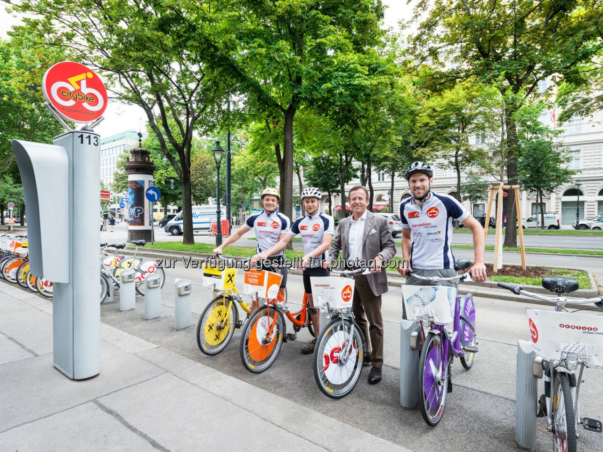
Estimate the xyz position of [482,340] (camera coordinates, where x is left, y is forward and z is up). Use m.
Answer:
(-2.53, 5.07, -1.61)

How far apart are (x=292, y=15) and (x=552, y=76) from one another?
11158 millimetres

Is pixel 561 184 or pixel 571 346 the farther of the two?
pixel 561 184

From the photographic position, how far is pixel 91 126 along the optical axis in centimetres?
358

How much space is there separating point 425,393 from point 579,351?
1.08 metres

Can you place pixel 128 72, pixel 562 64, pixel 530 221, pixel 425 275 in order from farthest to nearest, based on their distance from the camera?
pixel 530 221 → pixel 128 72 → pixel 562 64 → pixel 425 275

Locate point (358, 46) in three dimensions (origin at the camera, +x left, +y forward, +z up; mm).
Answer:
(-2144, 13566, 6808)

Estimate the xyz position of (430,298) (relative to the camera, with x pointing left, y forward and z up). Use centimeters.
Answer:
(-101, 283, -57)

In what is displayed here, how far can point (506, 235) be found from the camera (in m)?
15.5

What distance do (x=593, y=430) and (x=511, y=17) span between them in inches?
608

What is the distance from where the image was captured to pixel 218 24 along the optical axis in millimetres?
11495

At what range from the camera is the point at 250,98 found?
1376cm

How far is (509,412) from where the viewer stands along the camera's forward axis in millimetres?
3152

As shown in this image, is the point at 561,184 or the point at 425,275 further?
the point at 561,184

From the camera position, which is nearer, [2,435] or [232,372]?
[2,435]

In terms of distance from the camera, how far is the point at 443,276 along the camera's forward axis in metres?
3.42

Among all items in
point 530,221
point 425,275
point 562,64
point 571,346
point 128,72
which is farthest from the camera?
point 530,221

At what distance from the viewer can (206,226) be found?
3316 cm

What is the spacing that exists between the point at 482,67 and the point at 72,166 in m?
15.1

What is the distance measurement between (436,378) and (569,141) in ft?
164

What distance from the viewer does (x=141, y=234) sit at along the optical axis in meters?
19.6

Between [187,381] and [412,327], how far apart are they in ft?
7.20

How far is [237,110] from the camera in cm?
1545
